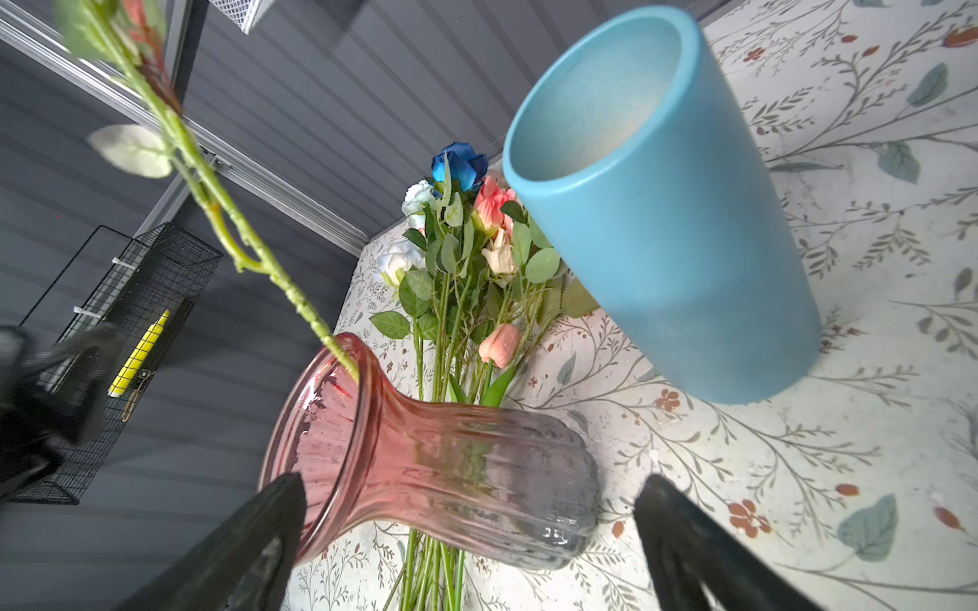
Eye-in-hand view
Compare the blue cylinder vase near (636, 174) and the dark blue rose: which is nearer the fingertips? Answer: The blue cylinder vase
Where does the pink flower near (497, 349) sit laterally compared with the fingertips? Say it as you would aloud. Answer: Two centimetres right
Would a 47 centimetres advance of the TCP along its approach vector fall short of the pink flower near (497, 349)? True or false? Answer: False
